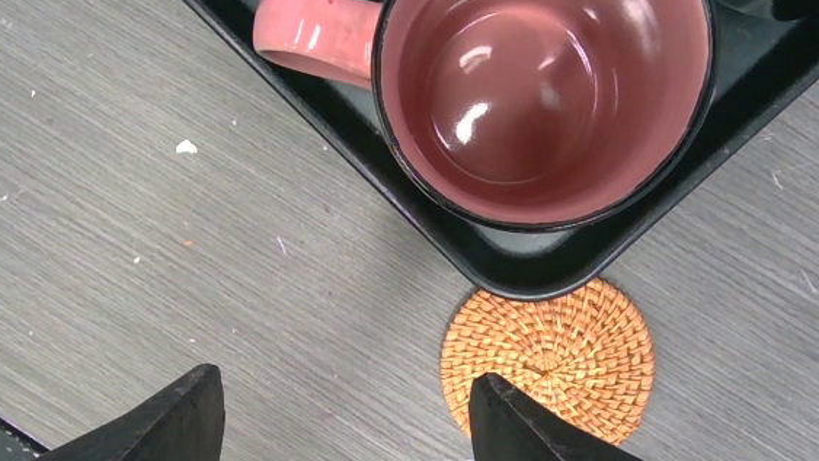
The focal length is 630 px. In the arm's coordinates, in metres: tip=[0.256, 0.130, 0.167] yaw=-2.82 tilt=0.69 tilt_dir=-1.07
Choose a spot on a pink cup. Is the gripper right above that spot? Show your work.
Pink cup: pixel (547, 71)
Going straight down, the gripper lands at: (397, 281)
Offset right in the picture: about 0.064 m
Offset up in the picture: about 0.093 m
Picture right, in the arm's axes = (cos(yaw), sin(yaw)) = (cos(-2.82), sin(-2.82)) = (-0.949, -0.316)
Picture up, in the arm's axes = (-sin(yaw), cos(yaw)) = (0.316, -0.949)
Move = offset right * picture right + offset up * picture up = 0.064 * (-0.949, -0.316) + 0.093 * (0.316, -0.949) = (-0.031, -0.108) m
Target = tip + move = (0.256, 0.130) + (-0.031, -0.108) = (0.225, 0.022) m
Distance to move = sqrt((-0.031)^2 + (-0.108)^2) = 0.112 m
Lined up (within 0.02 m)? 0.112 >= 0.02, so no
